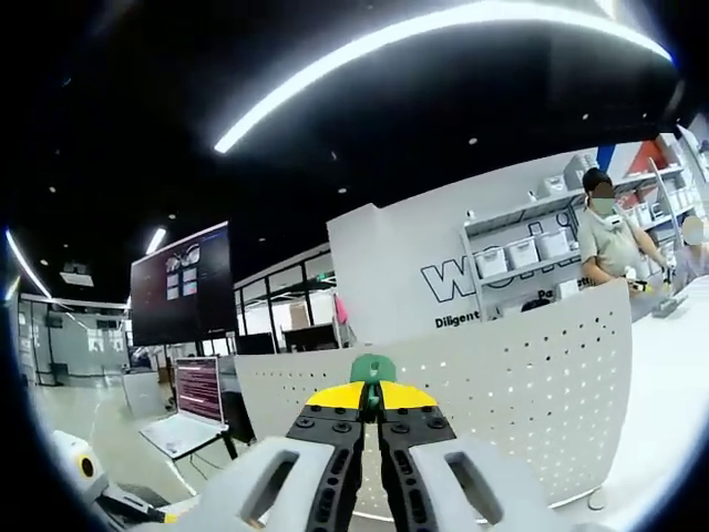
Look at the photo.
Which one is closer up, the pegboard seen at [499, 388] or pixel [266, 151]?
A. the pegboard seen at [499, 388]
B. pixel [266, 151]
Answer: A
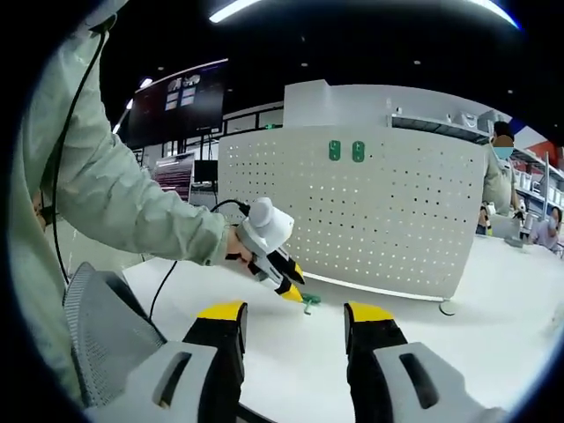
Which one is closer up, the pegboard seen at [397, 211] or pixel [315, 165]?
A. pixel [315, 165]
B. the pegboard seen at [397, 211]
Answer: B
